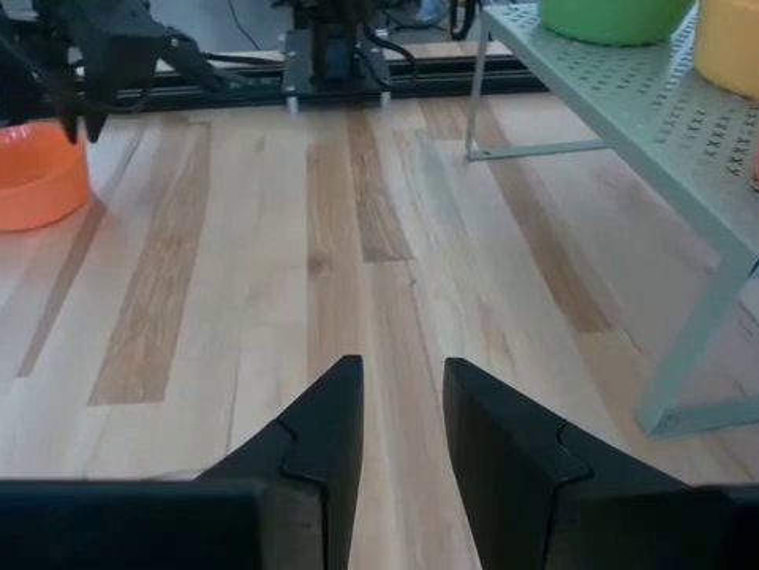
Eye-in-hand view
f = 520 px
The vertical component of the green bowl seen at (649, 29)'s offset from the gripper axis, in the wrist image, is 9.8cm up.
Relative to the end effector, the green bowl seen at (649, 29) falls on the right.
